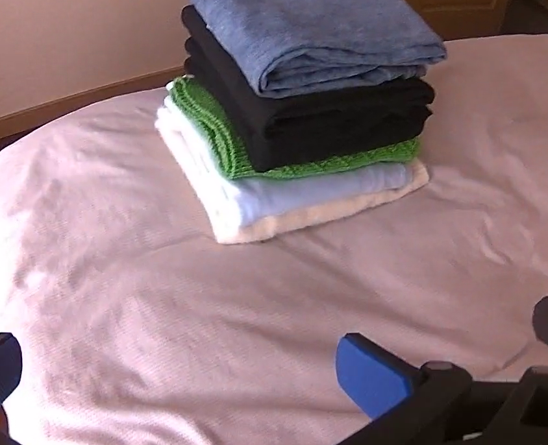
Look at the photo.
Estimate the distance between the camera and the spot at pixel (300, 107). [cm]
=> 45.4
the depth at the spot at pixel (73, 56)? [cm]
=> 141.7
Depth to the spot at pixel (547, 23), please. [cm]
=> 273.1
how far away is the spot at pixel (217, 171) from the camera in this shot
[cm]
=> 54.1
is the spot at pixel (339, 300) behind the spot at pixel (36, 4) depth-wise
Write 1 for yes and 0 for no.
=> 0
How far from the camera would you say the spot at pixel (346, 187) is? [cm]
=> 58.6
